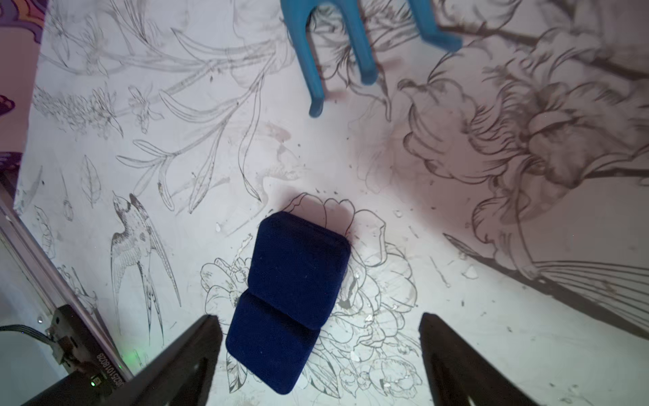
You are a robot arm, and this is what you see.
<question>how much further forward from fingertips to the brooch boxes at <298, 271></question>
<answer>The remaining forward travel before the fingers are even with the brooch boxes at <298, 271> is 40 mm.</answer>
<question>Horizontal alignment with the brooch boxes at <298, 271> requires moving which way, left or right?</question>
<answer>To bring the tool in line with the brooch boxes at <298, 271>, nudge it left.</answer>
